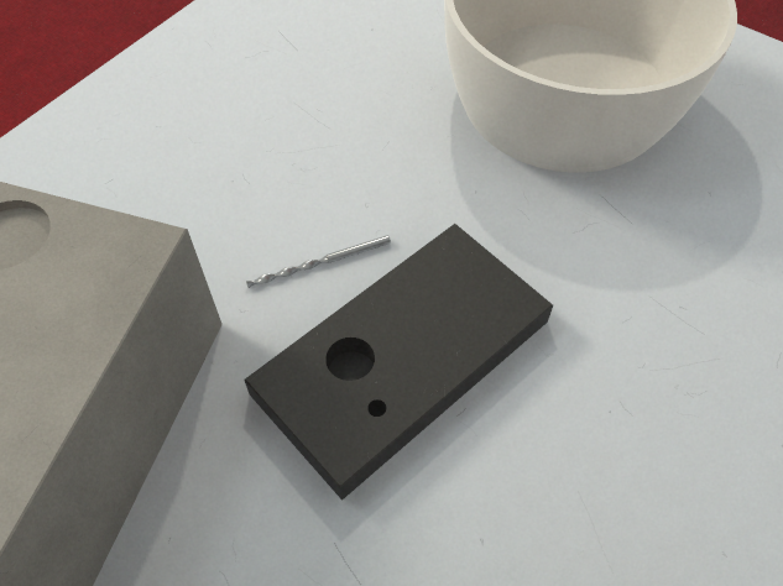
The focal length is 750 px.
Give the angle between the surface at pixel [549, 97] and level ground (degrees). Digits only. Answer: 88
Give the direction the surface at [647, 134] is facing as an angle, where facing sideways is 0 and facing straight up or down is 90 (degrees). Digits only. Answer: 12
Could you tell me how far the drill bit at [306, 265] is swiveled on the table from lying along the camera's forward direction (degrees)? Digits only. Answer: 68
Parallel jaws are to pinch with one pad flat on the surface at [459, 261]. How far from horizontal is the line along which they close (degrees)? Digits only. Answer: 90
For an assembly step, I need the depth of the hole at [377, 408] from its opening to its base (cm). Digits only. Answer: 1.0
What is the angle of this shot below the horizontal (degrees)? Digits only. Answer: 57
